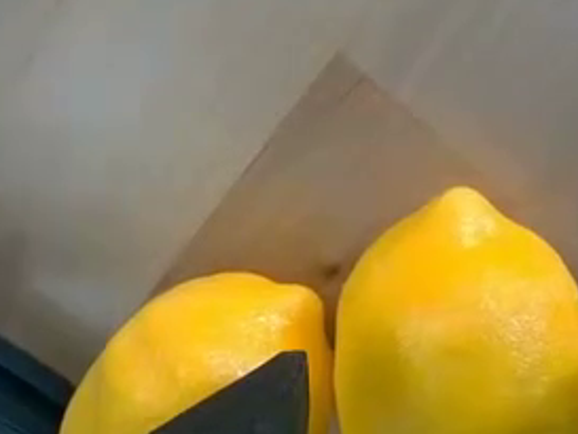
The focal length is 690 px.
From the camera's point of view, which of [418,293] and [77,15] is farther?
[77,15]

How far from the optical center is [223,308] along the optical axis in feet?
0.463

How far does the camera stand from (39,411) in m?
0.192

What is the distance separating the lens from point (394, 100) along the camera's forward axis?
0.147 metres

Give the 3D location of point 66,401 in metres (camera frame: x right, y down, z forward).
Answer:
(-0.060, 0.051, 0.193)

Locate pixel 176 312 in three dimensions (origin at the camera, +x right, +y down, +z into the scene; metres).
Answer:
(-0.022, 0.020, 0.143)

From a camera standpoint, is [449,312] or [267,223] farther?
[267,223]

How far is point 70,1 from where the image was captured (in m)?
0.154

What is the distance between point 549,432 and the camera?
0.365 feet

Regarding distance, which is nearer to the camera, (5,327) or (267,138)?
(267,138)

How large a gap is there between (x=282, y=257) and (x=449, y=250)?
0.058 metres

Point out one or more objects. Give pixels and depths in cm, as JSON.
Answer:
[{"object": "lemon", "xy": [471, 367], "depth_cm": 11.2}]

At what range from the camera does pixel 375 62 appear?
145 millimetres

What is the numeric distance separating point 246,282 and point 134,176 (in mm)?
41

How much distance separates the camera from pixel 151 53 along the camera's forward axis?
155mm

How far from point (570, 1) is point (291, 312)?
8.3 centimetres

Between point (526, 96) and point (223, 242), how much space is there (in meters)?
0.079

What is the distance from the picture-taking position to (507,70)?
0.457 ft
